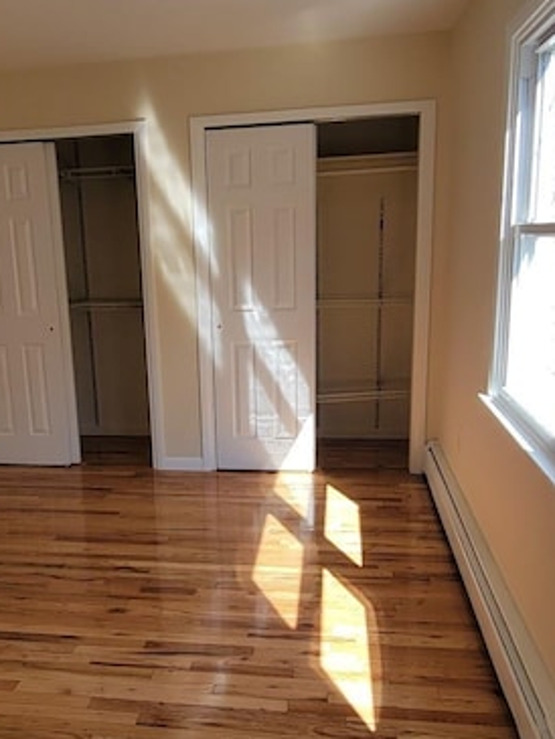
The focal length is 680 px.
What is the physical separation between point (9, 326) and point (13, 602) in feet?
7.05

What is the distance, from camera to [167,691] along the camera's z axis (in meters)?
2.18

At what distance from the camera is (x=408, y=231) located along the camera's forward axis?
188 inches

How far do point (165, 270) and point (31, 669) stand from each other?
2.51 meters

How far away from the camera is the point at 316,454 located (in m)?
4.68

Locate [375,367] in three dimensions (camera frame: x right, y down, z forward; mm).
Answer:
(666, 2, 4988)

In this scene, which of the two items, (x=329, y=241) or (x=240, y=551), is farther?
(x=329, y=241)

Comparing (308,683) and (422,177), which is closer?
(308,683)

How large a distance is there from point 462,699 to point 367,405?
2998mm

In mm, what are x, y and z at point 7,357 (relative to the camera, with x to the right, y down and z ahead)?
(-1824, -72, 4387)

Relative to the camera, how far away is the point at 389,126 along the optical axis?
469 centimetres

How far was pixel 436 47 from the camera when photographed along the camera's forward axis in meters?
3.90

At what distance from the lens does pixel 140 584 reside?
2.90 meters

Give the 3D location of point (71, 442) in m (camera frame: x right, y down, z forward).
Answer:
(-1.43, 0.51, 4.52)

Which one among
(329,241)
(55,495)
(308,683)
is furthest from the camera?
(329,241)

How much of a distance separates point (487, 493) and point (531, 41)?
165 cm

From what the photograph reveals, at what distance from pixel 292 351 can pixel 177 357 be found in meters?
0.73

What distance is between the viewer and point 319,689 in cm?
220

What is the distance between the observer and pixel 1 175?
4174 millimetres

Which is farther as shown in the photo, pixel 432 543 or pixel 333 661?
pixel 432 543

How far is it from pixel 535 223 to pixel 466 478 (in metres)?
1.26

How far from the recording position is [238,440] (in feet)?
14.4

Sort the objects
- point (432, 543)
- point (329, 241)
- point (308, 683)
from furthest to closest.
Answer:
point (329, 241) → point (432, 543) → point (308, 683)
